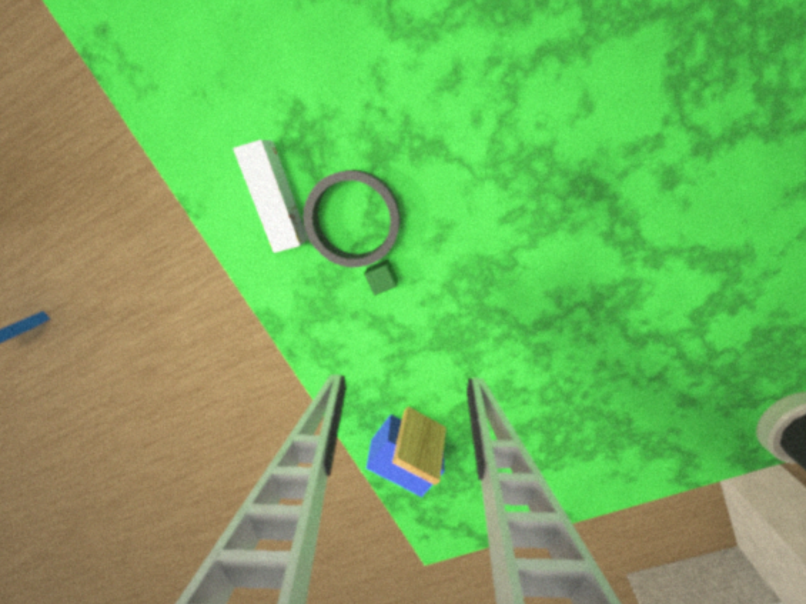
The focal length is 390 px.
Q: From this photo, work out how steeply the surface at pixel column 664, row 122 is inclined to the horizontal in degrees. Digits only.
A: 0
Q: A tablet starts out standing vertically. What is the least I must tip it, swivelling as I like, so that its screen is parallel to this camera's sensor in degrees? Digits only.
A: 68
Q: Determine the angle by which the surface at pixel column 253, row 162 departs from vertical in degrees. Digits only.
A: 90
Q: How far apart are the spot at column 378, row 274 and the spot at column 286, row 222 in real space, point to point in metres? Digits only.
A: 0.102
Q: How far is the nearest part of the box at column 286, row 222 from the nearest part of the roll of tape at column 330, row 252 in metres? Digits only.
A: 0.009
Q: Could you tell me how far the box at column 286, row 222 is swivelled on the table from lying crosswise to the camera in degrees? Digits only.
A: 75
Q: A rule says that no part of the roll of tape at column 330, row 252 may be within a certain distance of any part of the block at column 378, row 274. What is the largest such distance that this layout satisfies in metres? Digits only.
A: 0.006
